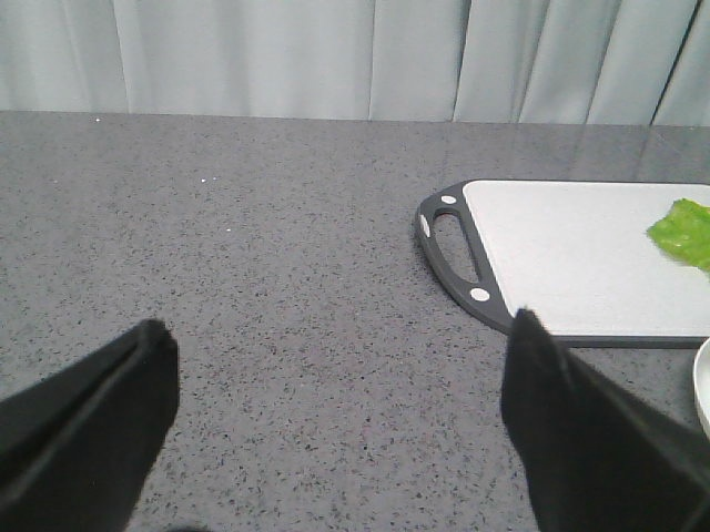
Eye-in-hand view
(1) Check which of the surface at column 88, row 266 and the surface at column 199, row 429 is farther from the camera.
Solution: The surface at column 88, row 266
(2) From the camera, how far is the surface at column 304, row 313? Use centimetres. A rough figure will do. Spell it out.
Solution: Forty-one centimetres
(3) What's the camera depth reading for the surface at column 54, row 407? Use centimetres. A rough figure will do. Spell it out.
Solution: Seven centimetres
(4) Find the depth of the surface at column 372, row 134. Use centimetres. A rough figure will do. Spell it out.
Solution: Sixty-nine centimetres
(5) depth of the surface at column 42, row 273
Use centimetres. A rough figure will do. Spell it out.
Solution: Forty-four centimetres
(6) How far from the camera would you say the surface at column 533, row 115 is? Use centimetres. A rough figure will do. Spell it out.
Solution: Seventy-four centimetres
